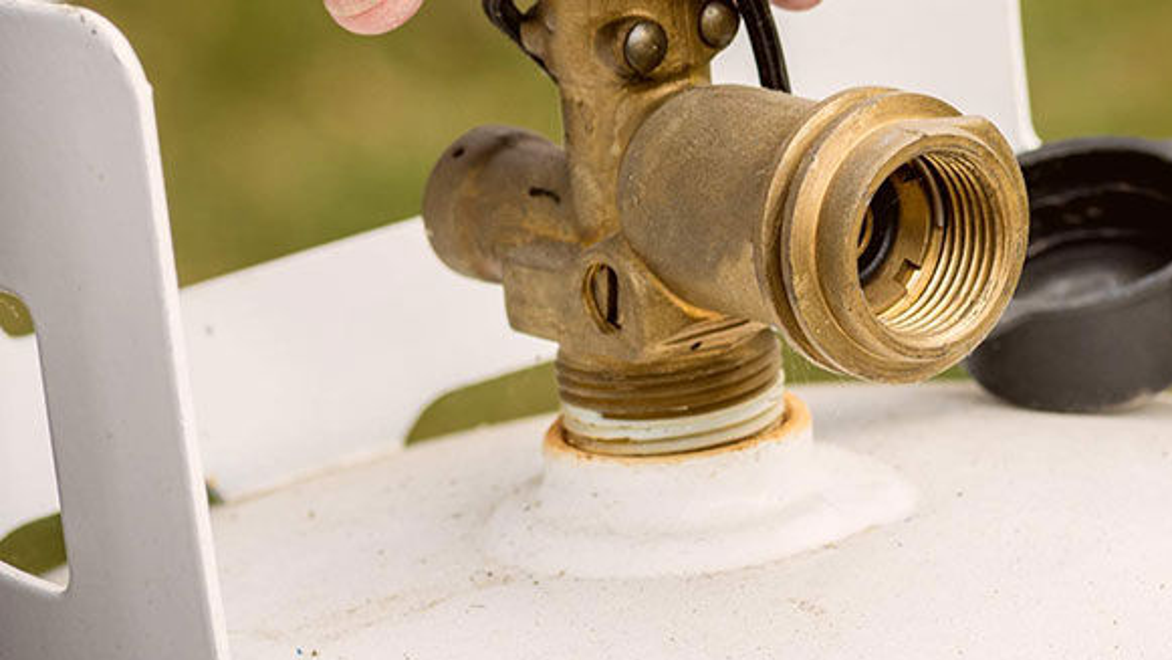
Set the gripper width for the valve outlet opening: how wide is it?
0.8 inches.

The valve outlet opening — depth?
14.2 inches.

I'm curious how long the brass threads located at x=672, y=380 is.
1.1 inches.

